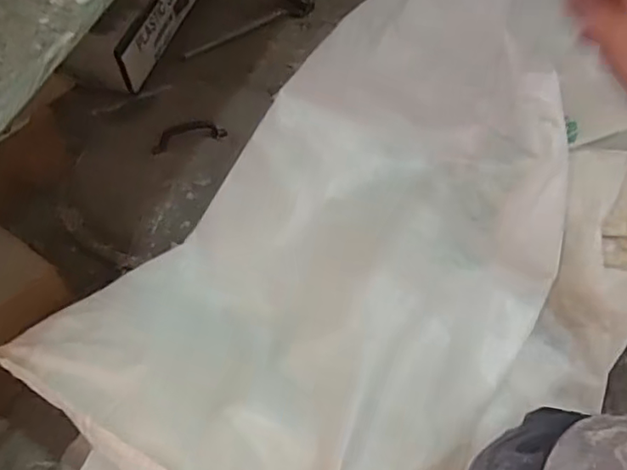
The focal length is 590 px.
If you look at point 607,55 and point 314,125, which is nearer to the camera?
point 607,55

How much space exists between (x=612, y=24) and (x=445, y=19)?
0.24 m

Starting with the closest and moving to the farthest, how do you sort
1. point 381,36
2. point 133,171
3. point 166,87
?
point 381,36
point 133,171
point 166,87

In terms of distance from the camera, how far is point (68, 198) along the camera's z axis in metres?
0.90

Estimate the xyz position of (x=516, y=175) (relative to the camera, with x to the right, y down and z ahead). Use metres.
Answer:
(0.244, -0.072, 0.706)

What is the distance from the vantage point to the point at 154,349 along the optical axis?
0.57 metres

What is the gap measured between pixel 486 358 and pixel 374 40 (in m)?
0.37

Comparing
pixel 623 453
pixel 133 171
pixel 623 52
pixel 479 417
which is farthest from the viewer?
pixel 133 171

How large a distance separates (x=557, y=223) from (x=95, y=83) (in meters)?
0.83

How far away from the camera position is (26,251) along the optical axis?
2.311ft

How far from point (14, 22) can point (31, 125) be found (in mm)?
699

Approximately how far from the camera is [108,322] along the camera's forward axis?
0.58 m

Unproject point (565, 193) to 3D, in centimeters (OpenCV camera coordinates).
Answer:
(30.1, -4.9, 70.5)

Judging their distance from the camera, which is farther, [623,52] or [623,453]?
[623,52]

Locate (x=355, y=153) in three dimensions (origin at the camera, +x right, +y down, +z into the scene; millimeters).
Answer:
(51, -99, 709)

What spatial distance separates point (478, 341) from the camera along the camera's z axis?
24.69 inches

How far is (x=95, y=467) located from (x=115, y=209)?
18.71 inches

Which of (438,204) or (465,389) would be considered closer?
(465,389)

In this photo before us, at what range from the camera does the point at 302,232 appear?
26.38 inches

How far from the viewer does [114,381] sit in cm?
53.6

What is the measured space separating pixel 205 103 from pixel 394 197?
0.53 metres

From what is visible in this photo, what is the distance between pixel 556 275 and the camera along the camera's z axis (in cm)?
69.8

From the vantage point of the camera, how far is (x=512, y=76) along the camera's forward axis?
67.4 cm
